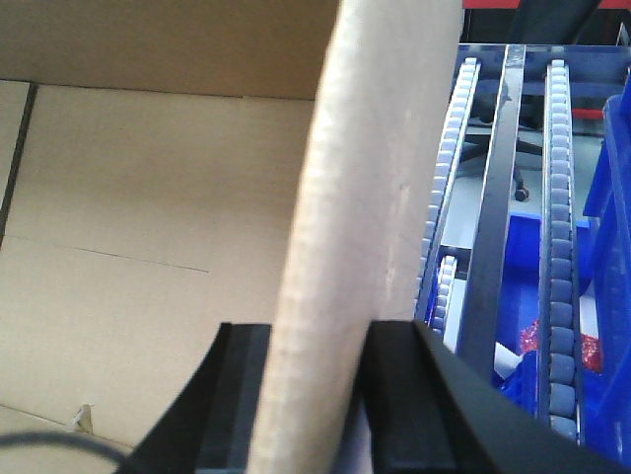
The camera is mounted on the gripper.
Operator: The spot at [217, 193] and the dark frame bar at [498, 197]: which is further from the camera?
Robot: the dark frame bar at [498, 197]
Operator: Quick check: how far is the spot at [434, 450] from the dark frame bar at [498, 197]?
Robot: 64.3 cm
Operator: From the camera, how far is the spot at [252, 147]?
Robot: 35.2 cm
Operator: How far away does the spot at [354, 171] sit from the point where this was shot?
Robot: 8.3 cm
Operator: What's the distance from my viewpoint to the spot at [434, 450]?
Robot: 7.4 cm
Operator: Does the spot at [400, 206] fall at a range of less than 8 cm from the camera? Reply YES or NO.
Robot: NO
